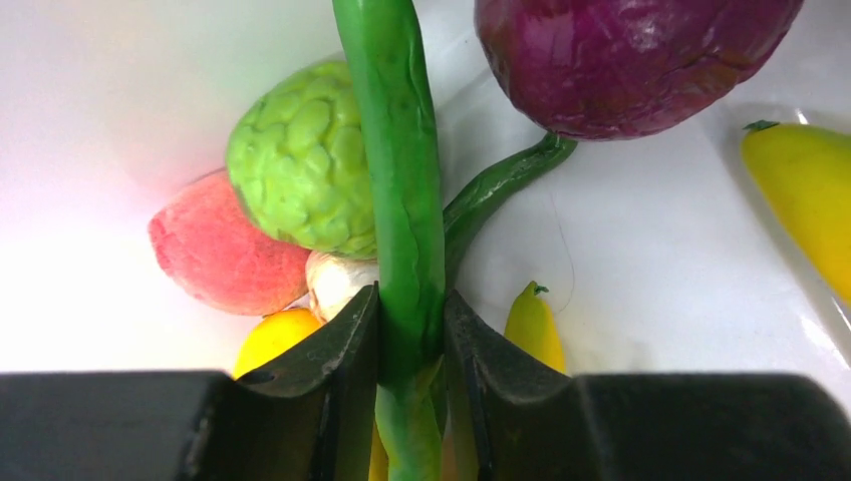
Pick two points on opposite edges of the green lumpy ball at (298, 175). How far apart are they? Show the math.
Actual span ~ 5.7 cm
Opposite edges: (284, 80), (310, 248)
Span in pixels = sqrt((310 - 284)**2 + (248 - 80)**2) = 170 px
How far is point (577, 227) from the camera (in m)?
0.152
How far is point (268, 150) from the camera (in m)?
0.133
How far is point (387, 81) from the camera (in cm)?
10.2
